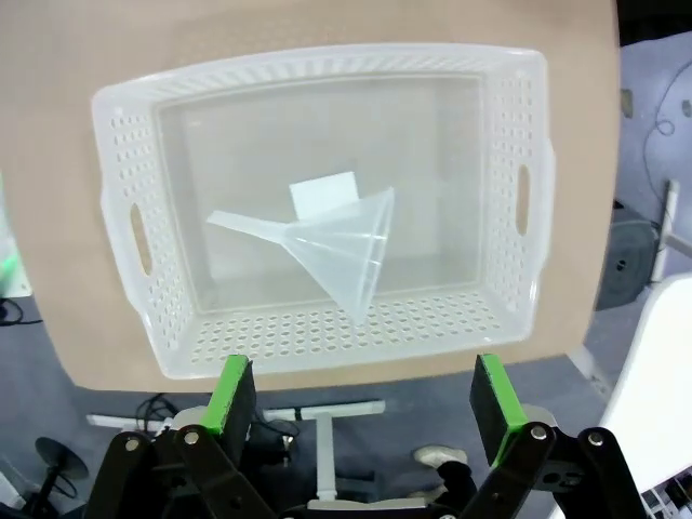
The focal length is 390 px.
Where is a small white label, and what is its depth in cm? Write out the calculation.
Location: (325, 195)
Opposite edges: (293, 203), (356, 187)
Apparent size = √((356 - 293)² + (203 - 187)²) = 65 px
True size ≈ 5.0 cm
Distance = focal length · true size / apparent size = 390 · 5.0 / 65 = 30.0 cm
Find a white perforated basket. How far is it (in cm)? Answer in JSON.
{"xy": [508, 195], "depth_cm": 27.8}
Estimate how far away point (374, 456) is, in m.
1.650
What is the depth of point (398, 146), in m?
0.290
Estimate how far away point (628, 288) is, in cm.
91.9
